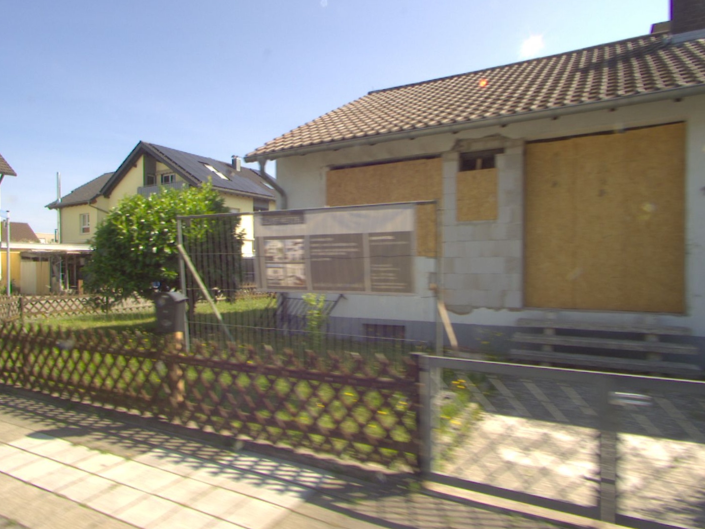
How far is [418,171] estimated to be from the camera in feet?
27.1

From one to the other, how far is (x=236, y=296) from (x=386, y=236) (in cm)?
501

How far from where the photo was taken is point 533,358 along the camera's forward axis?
6.42 metres

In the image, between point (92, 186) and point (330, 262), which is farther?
point (92, 186)

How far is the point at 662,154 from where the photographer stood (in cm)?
701

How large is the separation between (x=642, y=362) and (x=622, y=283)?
1198mm

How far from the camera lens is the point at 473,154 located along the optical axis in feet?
26.4

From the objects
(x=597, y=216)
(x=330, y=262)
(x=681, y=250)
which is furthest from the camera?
(x=597, y=216)

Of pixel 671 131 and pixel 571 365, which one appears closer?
pixel 571 365

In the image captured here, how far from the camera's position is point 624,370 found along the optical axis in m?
6.02

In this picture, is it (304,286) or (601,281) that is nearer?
(304,286)

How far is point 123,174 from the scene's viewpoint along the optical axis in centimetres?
3784

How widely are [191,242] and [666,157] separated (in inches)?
282

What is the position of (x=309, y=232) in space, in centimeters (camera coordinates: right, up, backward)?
(-49, 34, -539)

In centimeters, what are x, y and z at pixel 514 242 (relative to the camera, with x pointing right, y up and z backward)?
(244, 31, -762)

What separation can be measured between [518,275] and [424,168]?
2.22 meters

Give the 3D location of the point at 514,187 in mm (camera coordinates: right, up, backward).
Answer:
(2427, 1125, -7593)

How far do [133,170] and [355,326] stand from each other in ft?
115

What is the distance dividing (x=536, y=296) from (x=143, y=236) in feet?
20.8

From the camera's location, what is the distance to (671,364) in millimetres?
6706

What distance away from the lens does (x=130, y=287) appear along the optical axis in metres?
7.68

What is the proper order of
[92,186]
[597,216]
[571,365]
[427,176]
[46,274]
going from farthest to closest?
[92,186]
[46,274]
[427,176]
[597,216]
[571,365]

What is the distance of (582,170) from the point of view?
295 inches
